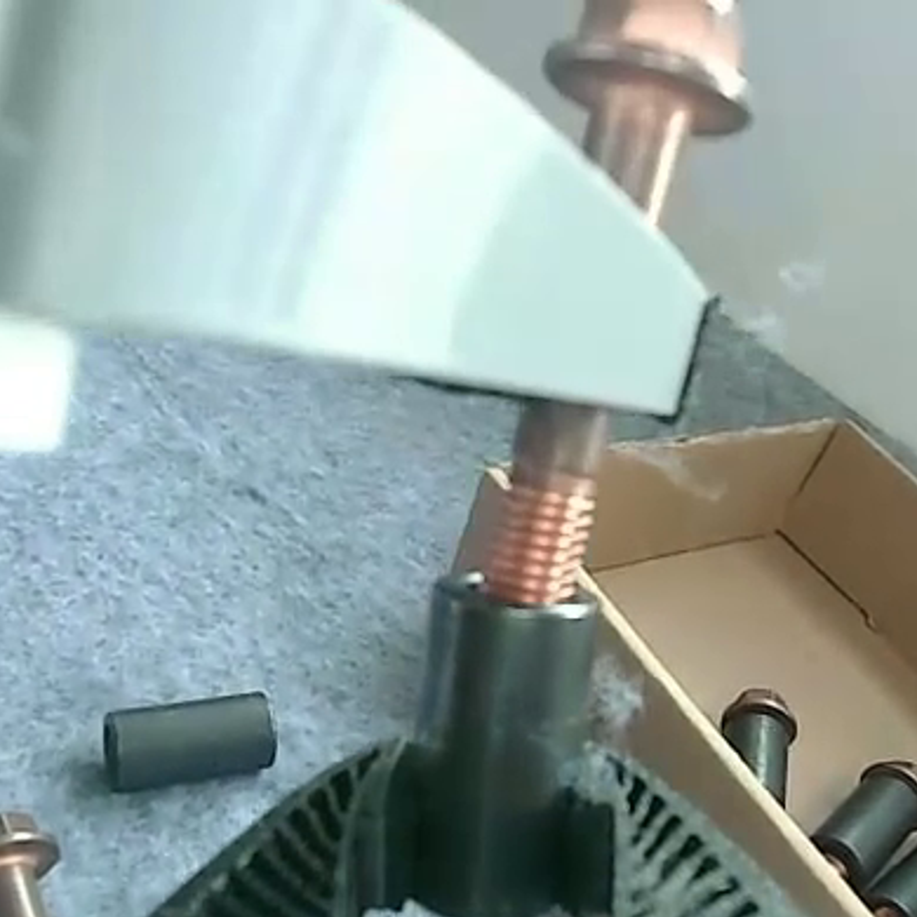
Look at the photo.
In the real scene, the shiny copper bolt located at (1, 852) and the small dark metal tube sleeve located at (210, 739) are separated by 5 cm, point to point.
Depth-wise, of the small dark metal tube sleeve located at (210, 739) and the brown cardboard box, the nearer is the small dark metal tube sleeve.
